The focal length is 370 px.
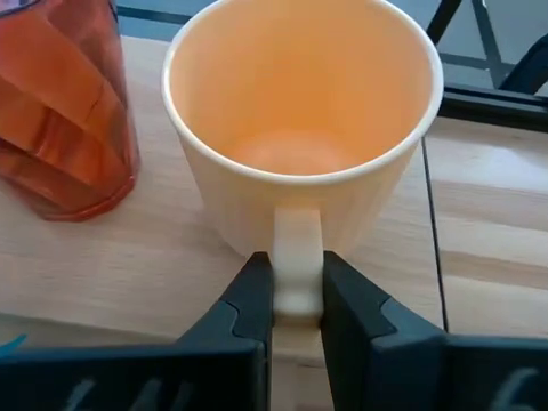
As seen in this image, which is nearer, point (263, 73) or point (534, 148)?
point (263, 73)

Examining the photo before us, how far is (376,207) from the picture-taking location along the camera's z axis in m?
0.132

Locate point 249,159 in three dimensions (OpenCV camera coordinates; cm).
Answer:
(-1.3, -2.3, 18.7)

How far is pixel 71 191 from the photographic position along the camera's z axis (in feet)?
0.540

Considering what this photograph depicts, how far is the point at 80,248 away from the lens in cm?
18.5

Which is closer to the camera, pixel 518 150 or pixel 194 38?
pixel 194 38

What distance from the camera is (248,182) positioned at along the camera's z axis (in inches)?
4.08

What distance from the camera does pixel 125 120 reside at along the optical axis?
166 mm

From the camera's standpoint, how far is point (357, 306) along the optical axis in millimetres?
73

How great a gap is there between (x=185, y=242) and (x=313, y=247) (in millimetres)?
105

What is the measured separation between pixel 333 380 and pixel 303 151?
0.124 m

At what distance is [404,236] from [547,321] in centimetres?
11.8

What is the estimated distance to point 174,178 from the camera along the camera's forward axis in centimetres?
20.7

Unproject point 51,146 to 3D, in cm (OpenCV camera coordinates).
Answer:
(-8.4, -2.2, 13.6)

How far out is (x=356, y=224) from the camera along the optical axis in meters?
0.133

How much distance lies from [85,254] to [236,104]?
0.352 ft

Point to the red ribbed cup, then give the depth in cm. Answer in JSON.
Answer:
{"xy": [25, 103], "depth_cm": 11.5}

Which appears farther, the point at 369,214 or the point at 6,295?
the point at 6,295
